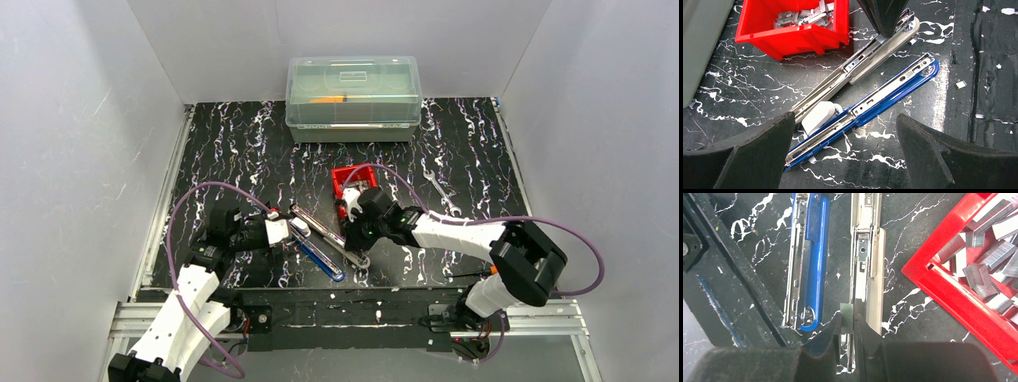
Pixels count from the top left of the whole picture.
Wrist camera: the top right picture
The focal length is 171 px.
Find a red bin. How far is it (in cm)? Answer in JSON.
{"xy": [797, 39], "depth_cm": 27.3}
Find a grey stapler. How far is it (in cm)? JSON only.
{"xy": [873, 55], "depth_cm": 27.0}
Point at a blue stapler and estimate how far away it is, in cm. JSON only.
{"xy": [880, 94], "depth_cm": 24.1}
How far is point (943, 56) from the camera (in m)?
0.258
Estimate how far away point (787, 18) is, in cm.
35.3
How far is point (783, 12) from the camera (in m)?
0.360
